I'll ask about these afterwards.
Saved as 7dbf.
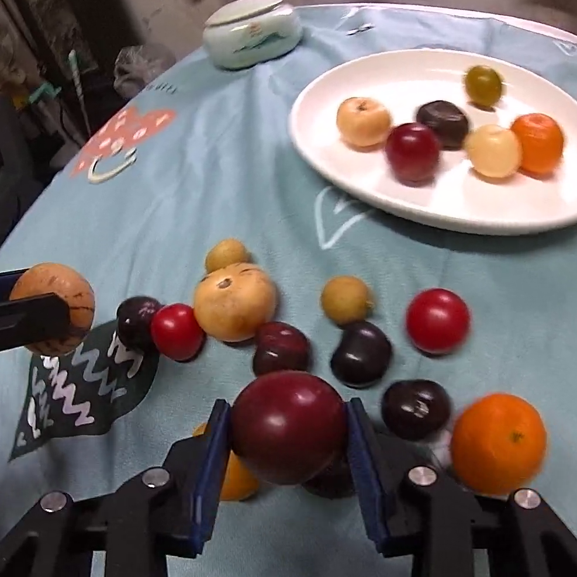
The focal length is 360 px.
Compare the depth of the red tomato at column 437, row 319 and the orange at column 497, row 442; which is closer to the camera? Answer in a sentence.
The closer one is the orange.

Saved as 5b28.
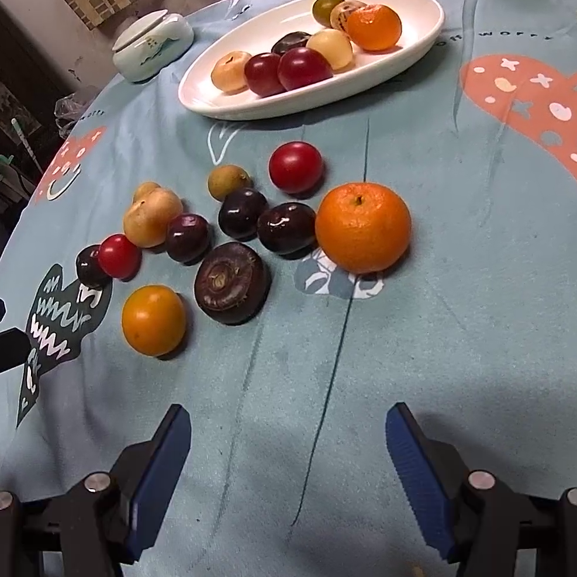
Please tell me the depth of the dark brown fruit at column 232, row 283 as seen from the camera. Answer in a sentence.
It's roughly 17.7 cm from the lens.

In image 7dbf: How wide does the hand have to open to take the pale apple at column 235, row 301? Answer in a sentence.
I'd put it at 4.5 cm.

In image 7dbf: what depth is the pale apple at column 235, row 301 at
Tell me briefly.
17.9 cm or so.

